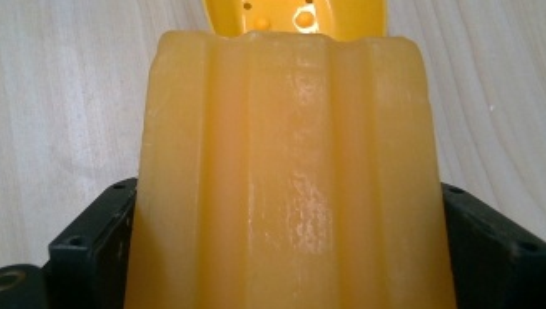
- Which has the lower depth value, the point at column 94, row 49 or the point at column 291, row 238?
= point at column 291, row 238
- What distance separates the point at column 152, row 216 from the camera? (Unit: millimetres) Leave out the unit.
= 74
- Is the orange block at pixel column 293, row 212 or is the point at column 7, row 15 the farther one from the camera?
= point at column 7, row 15
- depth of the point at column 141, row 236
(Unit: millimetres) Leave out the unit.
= 73
